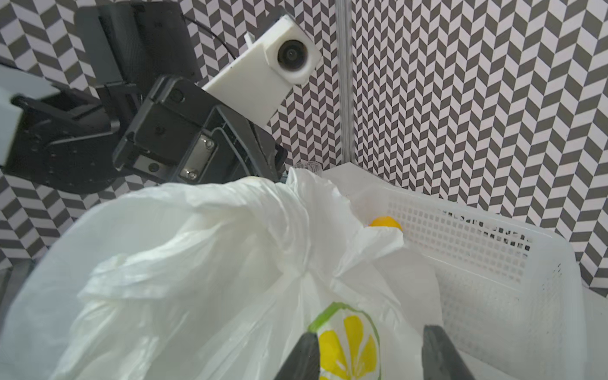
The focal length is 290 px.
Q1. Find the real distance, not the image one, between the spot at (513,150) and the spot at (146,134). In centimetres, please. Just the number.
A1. 55.1

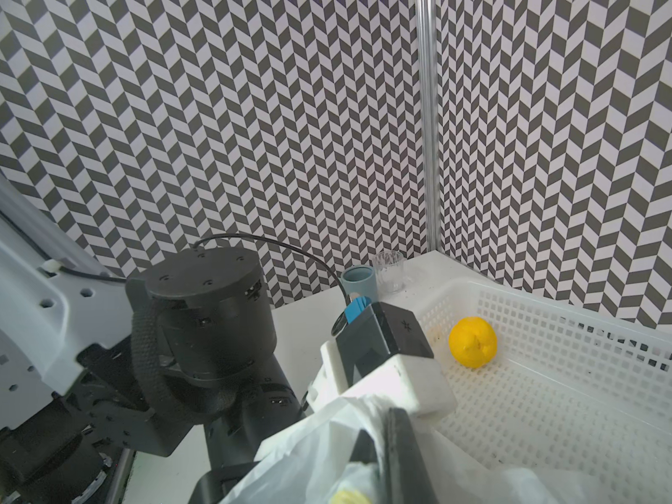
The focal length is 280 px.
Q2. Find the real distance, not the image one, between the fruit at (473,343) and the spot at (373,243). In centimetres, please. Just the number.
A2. 40.7

